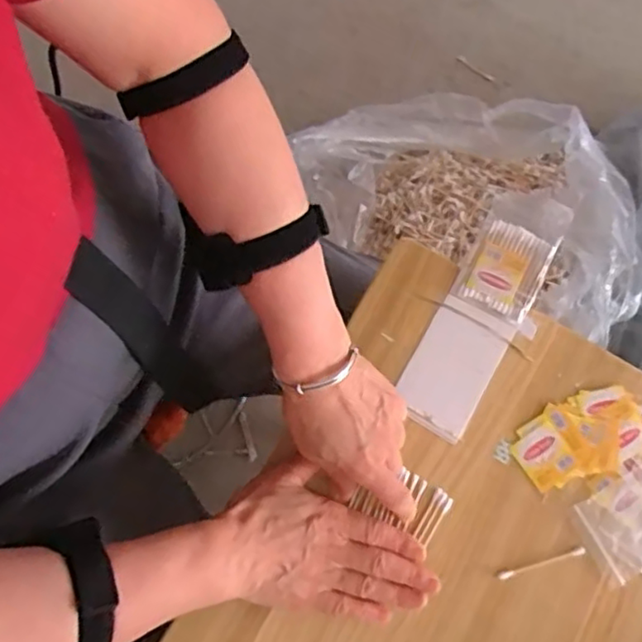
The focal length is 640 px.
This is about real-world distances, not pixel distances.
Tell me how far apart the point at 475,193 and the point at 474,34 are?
0.422m

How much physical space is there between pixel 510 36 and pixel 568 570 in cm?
101.3

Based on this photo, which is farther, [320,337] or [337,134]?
[337,134]

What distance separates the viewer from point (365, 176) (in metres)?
0.883

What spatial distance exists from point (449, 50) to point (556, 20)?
0.239 m

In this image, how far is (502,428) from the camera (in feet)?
1.610

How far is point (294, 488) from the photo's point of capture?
1.485ft

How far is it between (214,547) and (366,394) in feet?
0.461

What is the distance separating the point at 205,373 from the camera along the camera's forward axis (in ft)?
1.694

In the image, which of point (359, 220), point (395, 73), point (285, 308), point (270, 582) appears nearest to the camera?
point (285, 308)

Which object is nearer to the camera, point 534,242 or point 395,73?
point 534,242

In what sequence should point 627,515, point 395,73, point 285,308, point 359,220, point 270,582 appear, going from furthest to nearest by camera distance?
point 395,73, point 359,220, point 627,515, point 270,582, point 285,308

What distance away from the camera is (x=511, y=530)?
477mm

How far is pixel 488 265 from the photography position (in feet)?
1.669

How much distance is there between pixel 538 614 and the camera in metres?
0.465

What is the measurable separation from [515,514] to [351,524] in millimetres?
127

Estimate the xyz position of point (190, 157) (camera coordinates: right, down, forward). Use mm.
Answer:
(-74, -93, 365)

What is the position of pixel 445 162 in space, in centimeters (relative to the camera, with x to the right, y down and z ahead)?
(18.6, -23.6, 95.5)

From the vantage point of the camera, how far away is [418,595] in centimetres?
45.6

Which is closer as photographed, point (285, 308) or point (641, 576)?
point (285, 308)

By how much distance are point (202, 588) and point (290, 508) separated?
7.9cm

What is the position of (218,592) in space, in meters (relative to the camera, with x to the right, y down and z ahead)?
(-0.066, 0.175, 0.411)

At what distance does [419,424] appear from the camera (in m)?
0.492
